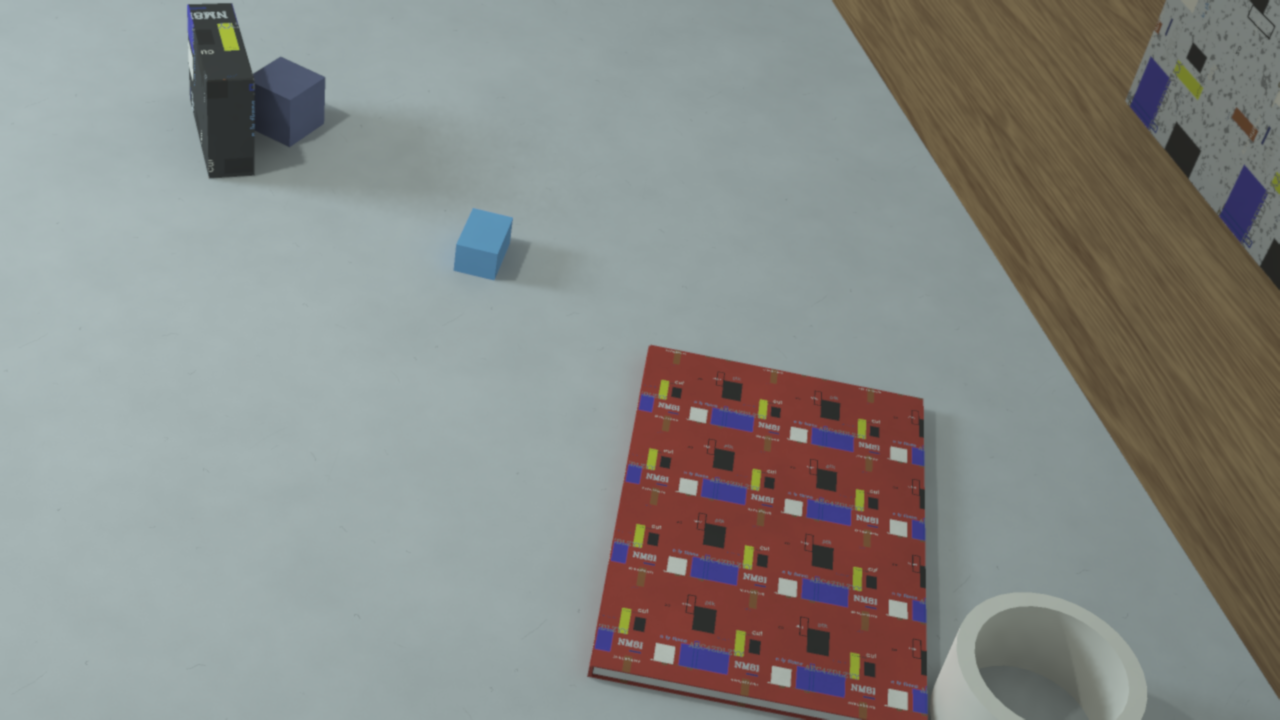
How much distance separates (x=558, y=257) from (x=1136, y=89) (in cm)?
183.7

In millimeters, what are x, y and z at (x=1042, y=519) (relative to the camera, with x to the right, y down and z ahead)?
(230, 91, 943)

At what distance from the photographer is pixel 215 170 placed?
1057 mm

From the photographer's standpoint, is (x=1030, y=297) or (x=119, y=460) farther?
(x=1030, y=297)

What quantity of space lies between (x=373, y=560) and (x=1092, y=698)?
371 mm

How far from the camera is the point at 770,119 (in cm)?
121.5

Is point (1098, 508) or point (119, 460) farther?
point (1098, 508)

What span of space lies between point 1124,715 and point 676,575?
9.07 inches

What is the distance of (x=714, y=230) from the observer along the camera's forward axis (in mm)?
1102

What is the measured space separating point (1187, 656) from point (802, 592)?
0.694 ft

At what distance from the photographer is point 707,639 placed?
82.8 centimetres

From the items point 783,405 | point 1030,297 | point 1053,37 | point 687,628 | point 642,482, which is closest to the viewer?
point 687,628

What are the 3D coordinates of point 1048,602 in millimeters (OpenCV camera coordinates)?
(205, 122, 829)

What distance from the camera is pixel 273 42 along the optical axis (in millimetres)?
1191

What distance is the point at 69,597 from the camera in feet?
2.621

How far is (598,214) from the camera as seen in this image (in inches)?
43.14

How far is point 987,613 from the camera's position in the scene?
2.681 ft
